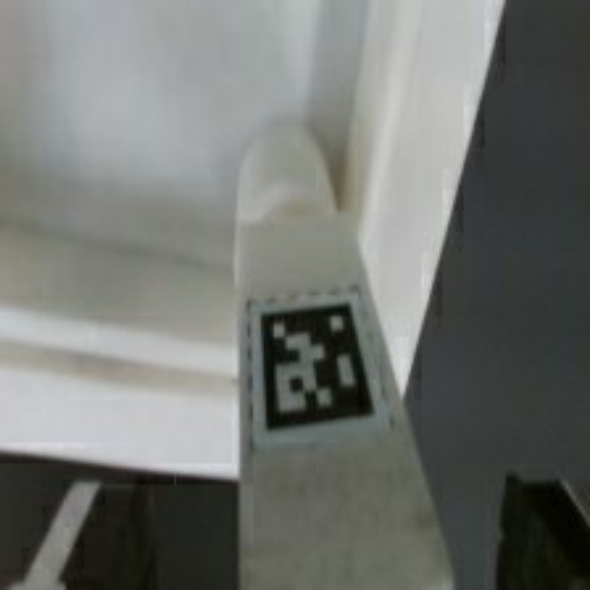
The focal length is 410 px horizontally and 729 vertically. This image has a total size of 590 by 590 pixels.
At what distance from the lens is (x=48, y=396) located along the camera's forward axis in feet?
0.441

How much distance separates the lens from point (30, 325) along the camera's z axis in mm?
127

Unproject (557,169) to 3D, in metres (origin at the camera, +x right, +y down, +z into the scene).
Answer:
(0.098, -0.026, 0.159)

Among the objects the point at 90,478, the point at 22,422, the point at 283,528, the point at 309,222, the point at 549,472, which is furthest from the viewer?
the point at 549,472

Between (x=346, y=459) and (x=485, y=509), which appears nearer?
(x=346, y=459)

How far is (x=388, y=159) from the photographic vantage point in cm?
11.6

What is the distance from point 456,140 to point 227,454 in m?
0.095

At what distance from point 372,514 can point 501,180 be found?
0.394 ft

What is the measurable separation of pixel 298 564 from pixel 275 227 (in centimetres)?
5.7

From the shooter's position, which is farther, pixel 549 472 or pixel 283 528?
pixel 549 472

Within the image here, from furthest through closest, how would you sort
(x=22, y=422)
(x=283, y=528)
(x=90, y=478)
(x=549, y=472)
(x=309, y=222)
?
(x=549, y=472) → (x=90, y=478) → (x=22, y=422) → (x=309, y=222) → (x=283, y=528)

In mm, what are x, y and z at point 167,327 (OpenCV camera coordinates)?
(-42, 7, 134)

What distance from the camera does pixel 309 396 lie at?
0.080 metres

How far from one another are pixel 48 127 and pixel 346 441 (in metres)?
0.116

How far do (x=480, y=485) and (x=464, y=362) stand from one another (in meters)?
0.050

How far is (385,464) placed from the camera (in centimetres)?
7.1

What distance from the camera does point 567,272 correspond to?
0.572 feet

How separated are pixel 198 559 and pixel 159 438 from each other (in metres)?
0.079

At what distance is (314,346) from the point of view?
87 millimetres

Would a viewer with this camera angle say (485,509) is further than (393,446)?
Yes

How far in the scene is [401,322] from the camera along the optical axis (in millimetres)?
137

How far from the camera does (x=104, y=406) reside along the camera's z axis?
13.7 centimetres

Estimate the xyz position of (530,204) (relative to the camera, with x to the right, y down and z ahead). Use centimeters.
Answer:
(9.0, -1.9, 16.2)
